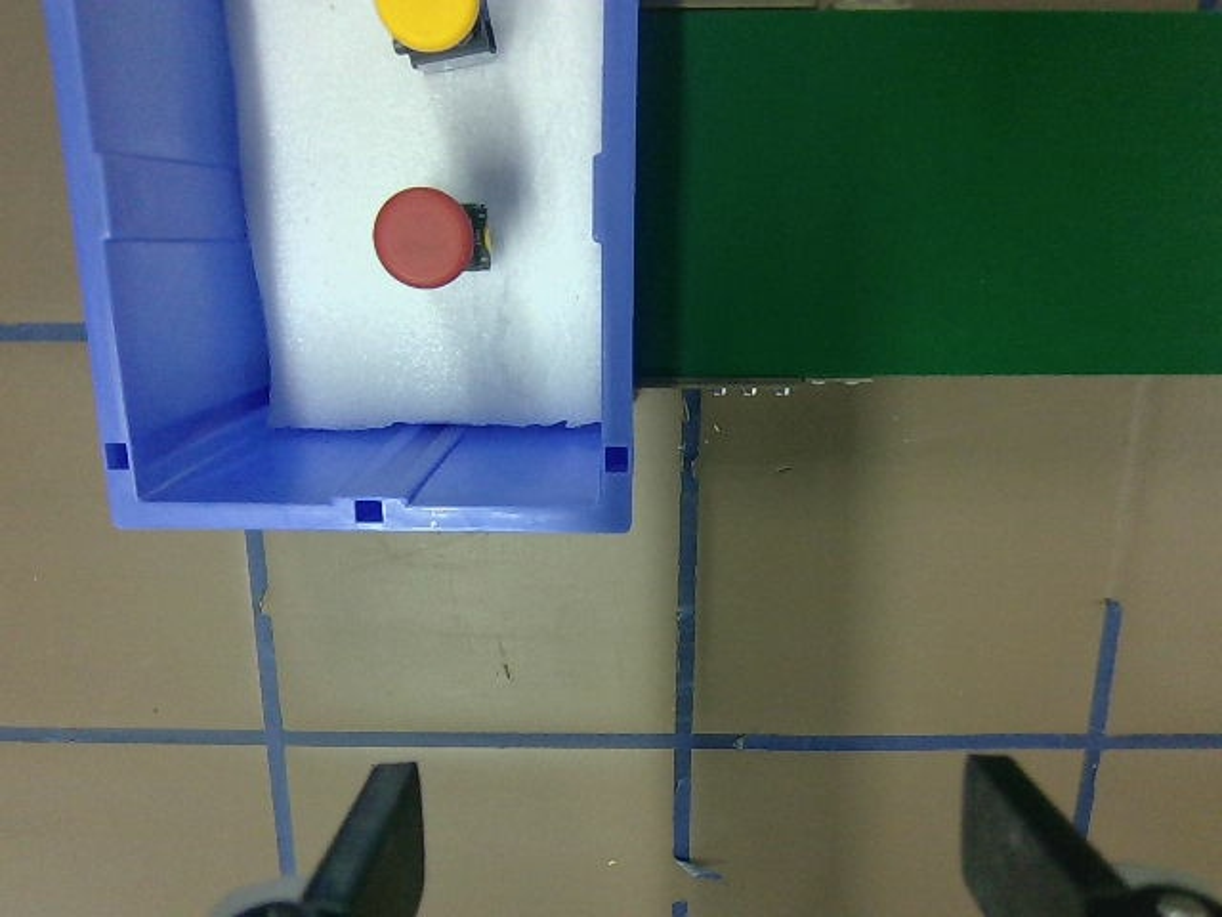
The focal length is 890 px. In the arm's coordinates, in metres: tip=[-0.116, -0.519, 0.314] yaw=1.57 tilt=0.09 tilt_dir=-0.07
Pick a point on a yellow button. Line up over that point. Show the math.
Yellow button: at (417, 33)
Spot straight below the gripper: (646, 446)
Gap right in the picture ≈ -0.083 m
Gap up in the picture ≈ 0.179 m
Picture right, in the arm's axes = (cos(yaw), sin(yaw)) = (cos(1.57), sin(1.57)) = (0.001, 1.000)
Picture up, in the arm's axes = (-sin(yaw), cos(yaw)) = (-1.000, 0.001)
Move = gap right · picture right + gap up · picture up = -0.083 · (0.001, 1.000) + 0.179 · (-1.000, 0.001) = (-0.179, -0.083) m
Goal = tip + move = (-0.116, -0.519) + (-0.179, -0.083) = (-0.295, -0.602) m
Length of the move = √((-0.179)² + (-0.083)²) = 0.197 m
Lined up before moving (within 0.02 m)? 0.197 ≥ 0.02, so no
